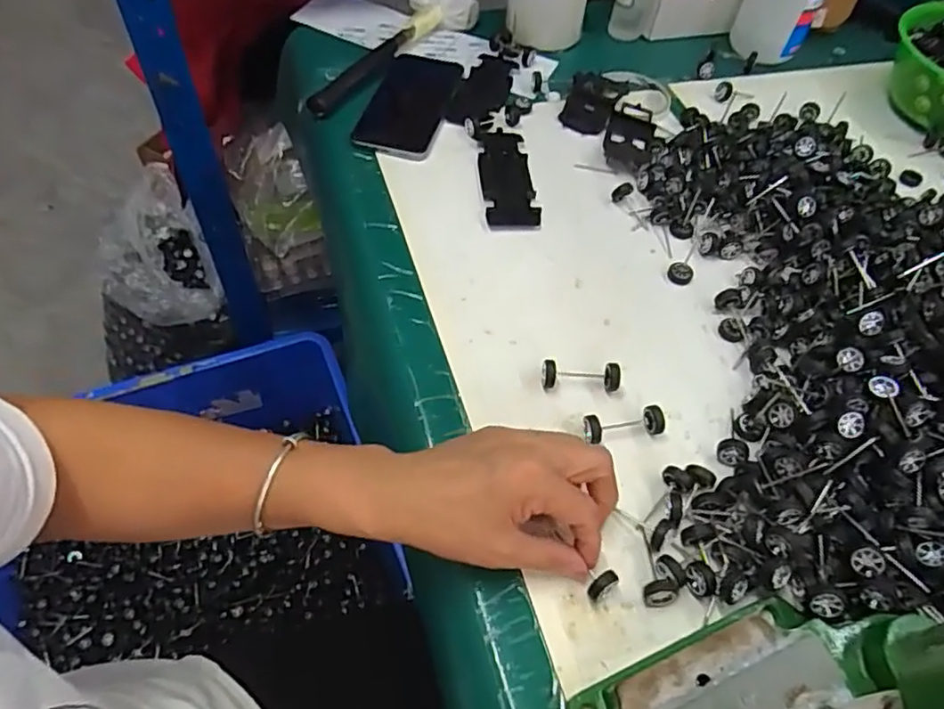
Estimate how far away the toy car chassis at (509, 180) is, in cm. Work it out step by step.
Edge pixels: (499, 130), (515, 228)
Actual size across the line of sight ≈ 9.1 cm
Size in the image = √((515 - 499)² + (228 - 130)²) = 99 px
Focal length ≈ 630 px
Distance = focal length × actual size / size in the image = 630 × 9.1 / 99 = 57.9 cm
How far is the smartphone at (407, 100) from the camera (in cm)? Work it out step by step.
Edge pixels: (430, 58), (385, 152)
Actual size across the line of sight ≈ 10.5 cm
Size in the image = √((430 - 385)² + (152 - 58)²) = 104 px
Distance = focal length × actual size / size in the image = 630 × 10.5 / 104 = 63.6 cm
